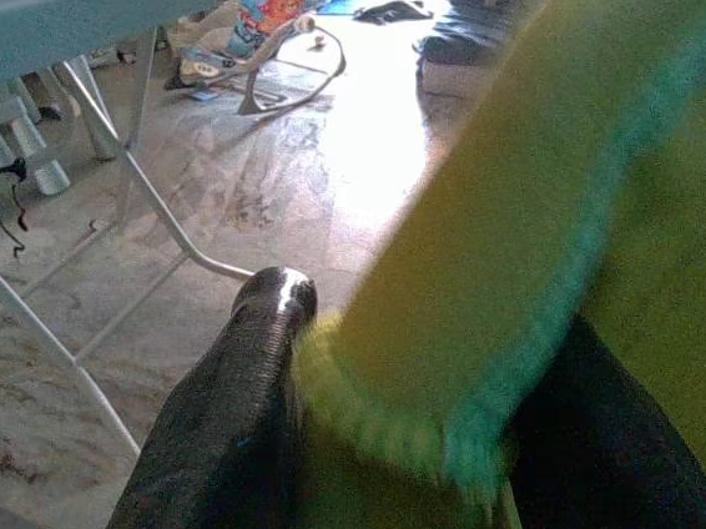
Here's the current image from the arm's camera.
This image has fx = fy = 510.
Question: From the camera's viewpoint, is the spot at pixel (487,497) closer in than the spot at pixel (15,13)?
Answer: Yes.

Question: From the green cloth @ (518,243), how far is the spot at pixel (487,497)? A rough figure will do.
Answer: 0.03 metres.

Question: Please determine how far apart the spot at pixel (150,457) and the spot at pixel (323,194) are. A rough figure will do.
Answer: 1.39 metres.

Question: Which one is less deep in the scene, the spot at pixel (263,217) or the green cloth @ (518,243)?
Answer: The green cloth @ (518,243).

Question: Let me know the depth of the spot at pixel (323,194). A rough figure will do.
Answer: 1.43 metres.

